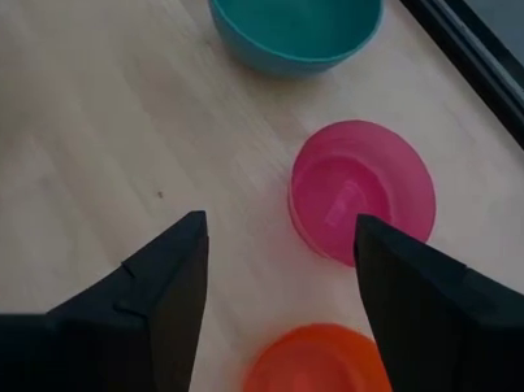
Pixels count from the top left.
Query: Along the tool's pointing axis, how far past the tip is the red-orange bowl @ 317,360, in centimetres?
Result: 15 cm
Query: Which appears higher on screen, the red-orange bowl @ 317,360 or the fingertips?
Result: the fingertips
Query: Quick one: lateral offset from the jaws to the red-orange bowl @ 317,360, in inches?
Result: right 2 in
